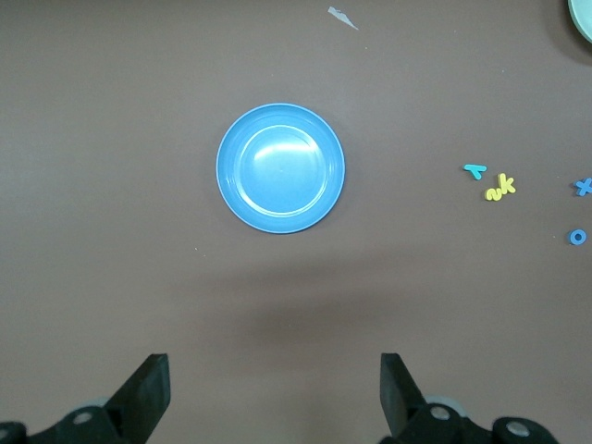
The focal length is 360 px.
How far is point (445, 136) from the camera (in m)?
0.563
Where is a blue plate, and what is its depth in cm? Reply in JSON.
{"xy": [280, 164], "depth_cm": 56.5}
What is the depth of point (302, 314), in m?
0.598
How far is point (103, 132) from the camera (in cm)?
56.8
